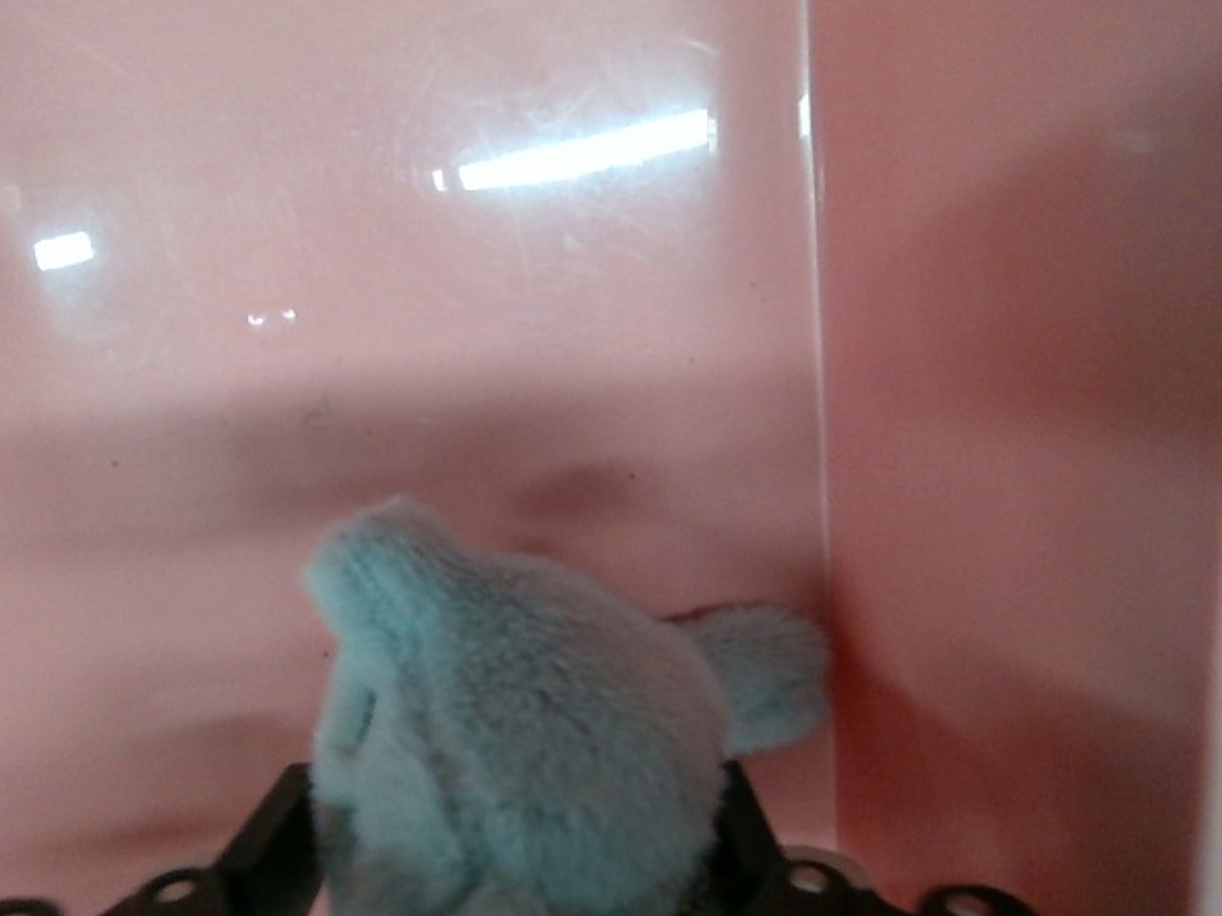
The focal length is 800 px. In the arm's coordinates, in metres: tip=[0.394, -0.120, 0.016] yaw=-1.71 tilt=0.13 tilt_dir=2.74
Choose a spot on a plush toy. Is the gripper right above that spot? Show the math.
Plush toy: at (526, 735)
Going straight down, the gripper lands at: (519, 738)
Error right in the picture ~ 0.007 m
Error up in the picture ~ 0.037 m
Picture right, in the arm's axes = (cos(yaw), sin(yaw)) = (cos(-1.71), sin(-1.71)) = (-0.139, -0.990)
Picture up, in the arm's axes = (-sin(yaw), cos(yaw)) = (0.990, -0.139)
Move = error right * picture right + error up * picture up = 0.007 * (-0.139, -0.990) + 0.037 * (0.990, -0.139) = (0.036, -0.012) m
Target = tip + move = (0.394, -0.120) + (0.036, -0.012) = (0.430, -0.132) m
Length of the move = sqrt(0.036**2 + (-0.012)**2) = 0.038 m
Lined up (within 0.02 m)? 0.038 >= 0.02, so no
